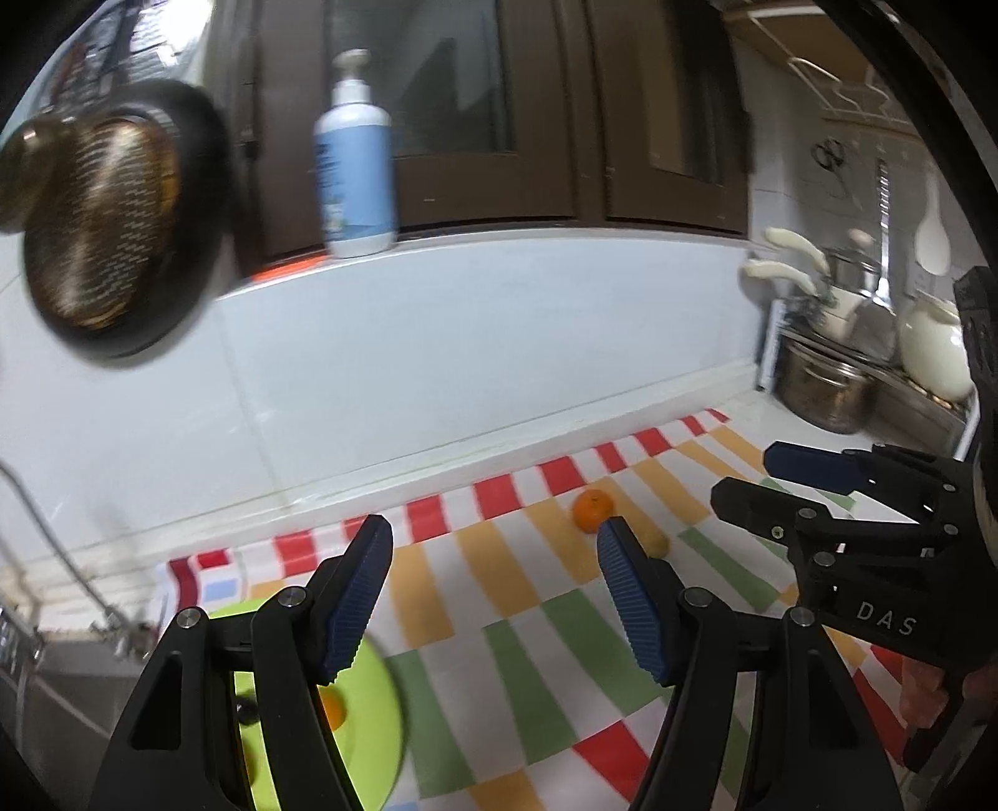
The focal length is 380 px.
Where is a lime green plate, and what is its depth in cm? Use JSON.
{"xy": [368, 738], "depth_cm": 17.0}
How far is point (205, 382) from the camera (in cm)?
24.9
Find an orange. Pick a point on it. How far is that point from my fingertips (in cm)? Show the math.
Where the fingertips would meet: at (493, 523), depth: about 13.1 cm
Orange: at (594, 505), depth: about 33.1 cm
Ahead = object depth - fingertip depth = 33.1 - 13.1 = 20.0 cm
Right of the fingertips: about 9.0 cm
Down from the fingertips: about 3.8 cm
Total distance = sqrt(ahead^2 + right^2 + down^2) = sqrt(20.0^2 + 9.0^2 + 3.8^2) = 22.3 cm
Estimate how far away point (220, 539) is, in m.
0.294
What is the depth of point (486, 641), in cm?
25.2
